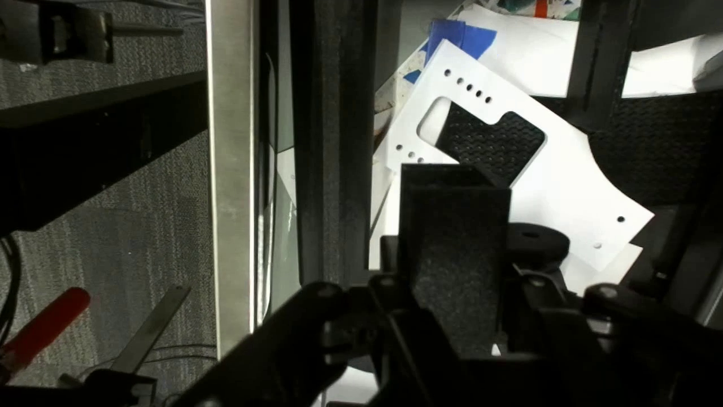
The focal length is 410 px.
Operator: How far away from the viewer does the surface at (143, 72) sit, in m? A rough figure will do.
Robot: about 0.89 m
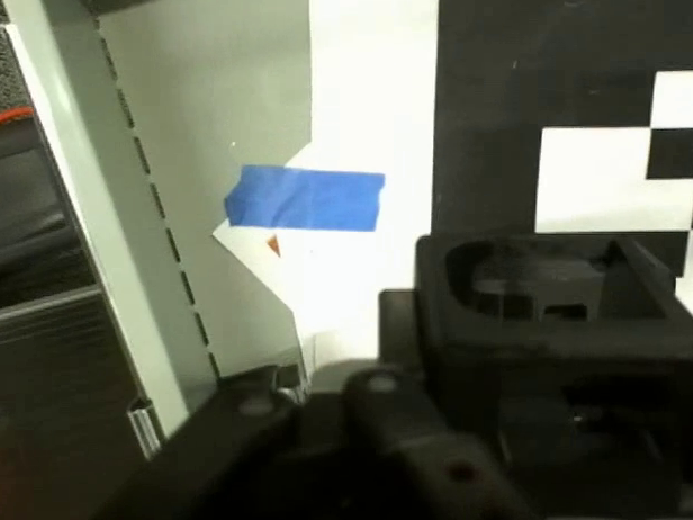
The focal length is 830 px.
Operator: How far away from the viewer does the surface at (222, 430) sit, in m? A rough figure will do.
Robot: about 0.11 m
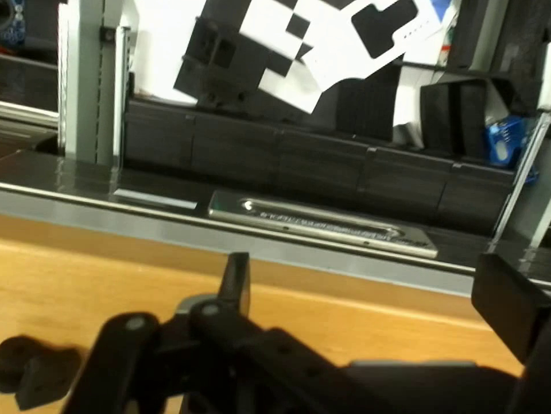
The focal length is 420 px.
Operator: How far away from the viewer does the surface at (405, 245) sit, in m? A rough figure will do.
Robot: about 0.36 m
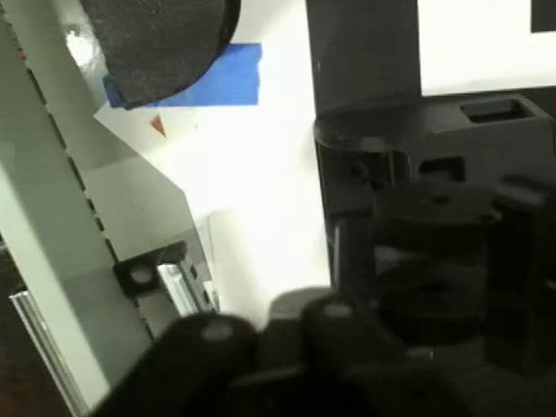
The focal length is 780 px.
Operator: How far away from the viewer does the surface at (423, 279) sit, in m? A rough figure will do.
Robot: about 0.15 m
